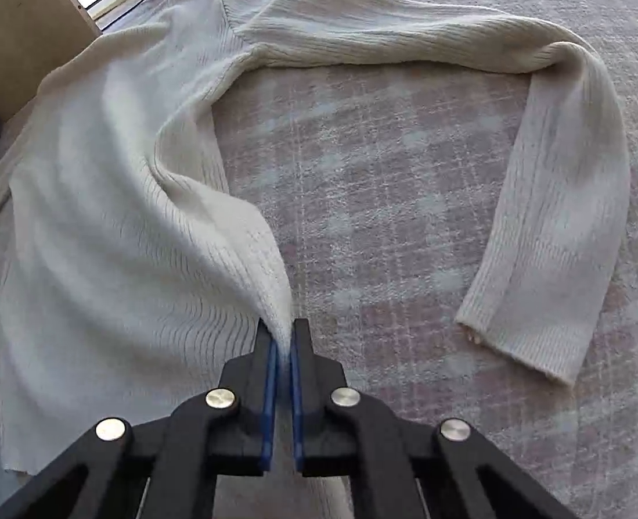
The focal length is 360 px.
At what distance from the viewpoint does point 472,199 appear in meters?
0.158

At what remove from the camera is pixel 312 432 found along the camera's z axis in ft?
0.242

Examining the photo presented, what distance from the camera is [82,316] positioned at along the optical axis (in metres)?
0.191

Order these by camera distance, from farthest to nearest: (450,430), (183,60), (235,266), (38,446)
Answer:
(183,60)
(38,446)
(235,266)
(450,430)

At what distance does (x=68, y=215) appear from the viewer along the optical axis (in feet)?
0.746

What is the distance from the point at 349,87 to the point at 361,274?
0.384ft

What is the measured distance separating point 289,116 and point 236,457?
0.624ft

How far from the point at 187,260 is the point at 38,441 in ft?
0.641

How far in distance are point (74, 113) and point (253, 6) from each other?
21.7 centimetres

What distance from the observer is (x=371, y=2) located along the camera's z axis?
0.694 ft

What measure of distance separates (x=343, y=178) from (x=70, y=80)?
393mm

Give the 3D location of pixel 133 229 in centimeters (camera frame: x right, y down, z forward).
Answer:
(-11.0, -1.7, 19.1)

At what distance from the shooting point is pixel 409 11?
0.664 ft

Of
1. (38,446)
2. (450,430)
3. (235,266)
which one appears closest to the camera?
(450,430)

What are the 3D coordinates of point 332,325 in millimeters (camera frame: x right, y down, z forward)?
(6, 30, 160)

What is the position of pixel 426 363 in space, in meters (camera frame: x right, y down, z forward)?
(0.046, 0.044, 0.143)

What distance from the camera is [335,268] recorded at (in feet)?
0.551

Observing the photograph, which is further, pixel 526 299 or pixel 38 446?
pixel 38 446

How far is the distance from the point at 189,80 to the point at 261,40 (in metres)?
0.065

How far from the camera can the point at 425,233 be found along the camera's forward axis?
16.0 centimetres

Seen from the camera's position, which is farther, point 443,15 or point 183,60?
point 183,60

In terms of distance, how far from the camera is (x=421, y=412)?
0.137 metres

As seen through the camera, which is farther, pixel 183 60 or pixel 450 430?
pixel 183 60
